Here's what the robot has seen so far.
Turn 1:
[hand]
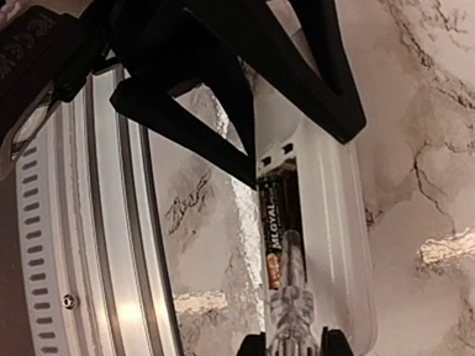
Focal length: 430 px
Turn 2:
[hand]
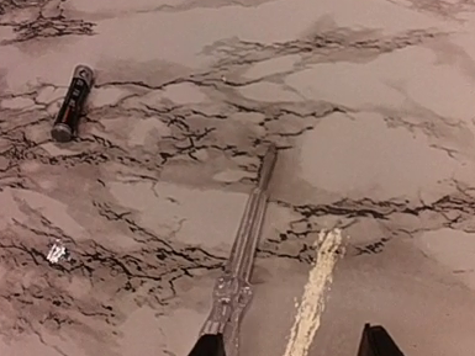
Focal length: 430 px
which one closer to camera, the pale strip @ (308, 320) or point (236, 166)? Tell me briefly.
That's the pale strip @ (308, 320).
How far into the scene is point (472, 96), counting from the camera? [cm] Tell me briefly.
Maybe 17.5 centimetres.
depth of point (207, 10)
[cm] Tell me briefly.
22.9 centimetres, roughly.
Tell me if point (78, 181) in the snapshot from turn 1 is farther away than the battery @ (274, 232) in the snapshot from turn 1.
Yes.
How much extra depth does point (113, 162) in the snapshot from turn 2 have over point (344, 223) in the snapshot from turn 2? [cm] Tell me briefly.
Around 2.7 centimetres deeper.
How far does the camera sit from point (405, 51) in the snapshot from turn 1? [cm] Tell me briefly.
Close to 21.8 centimetres.
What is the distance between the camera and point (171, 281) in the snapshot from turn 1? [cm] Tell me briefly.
24.8 centimetres or so.
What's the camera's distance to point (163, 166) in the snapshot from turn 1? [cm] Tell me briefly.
Its depth is about 26.2 centimetres.
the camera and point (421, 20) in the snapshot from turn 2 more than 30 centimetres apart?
No.
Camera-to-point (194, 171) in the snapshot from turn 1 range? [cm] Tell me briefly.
Roughly 25.3 centimetres from the viewpoint.
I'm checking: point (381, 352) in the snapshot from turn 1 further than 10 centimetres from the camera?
Yes.
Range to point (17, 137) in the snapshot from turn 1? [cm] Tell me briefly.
Around 10.9 centimetres.
